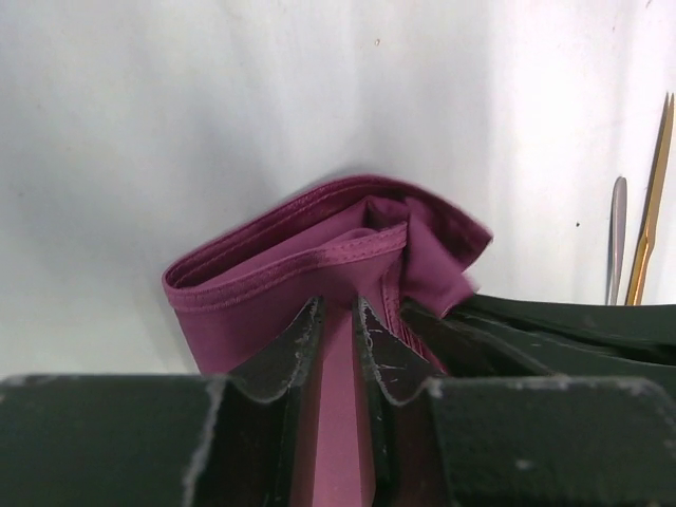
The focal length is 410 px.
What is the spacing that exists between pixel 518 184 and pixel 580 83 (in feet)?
0.241

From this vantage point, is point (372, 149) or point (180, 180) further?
point (372, 149)

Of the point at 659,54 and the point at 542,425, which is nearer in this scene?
the point at 542,425

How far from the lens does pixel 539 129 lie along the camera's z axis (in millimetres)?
227

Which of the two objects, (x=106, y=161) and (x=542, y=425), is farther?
(x=106, y=161)

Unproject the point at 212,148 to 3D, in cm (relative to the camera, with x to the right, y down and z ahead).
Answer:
(-4.1, -3.3, 13.2)

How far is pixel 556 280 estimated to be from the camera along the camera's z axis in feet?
0.902

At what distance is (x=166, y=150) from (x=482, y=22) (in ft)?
0.491

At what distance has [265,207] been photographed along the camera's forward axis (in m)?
0.147

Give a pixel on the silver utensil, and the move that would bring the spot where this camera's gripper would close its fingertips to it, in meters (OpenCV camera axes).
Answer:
(615, 238), offset (0.208, -0.027, 0.157)

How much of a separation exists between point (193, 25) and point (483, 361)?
0.141 meters

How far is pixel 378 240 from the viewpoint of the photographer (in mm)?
152

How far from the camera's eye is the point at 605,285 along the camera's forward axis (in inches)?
12.48

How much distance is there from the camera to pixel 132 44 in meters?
0.114

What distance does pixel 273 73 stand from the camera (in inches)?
5.40

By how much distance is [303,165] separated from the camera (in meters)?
0.151

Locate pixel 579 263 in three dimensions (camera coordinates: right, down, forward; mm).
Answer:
(167, 9, 286)

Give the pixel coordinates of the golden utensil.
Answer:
(650,202)

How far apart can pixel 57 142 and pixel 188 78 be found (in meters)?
0.040
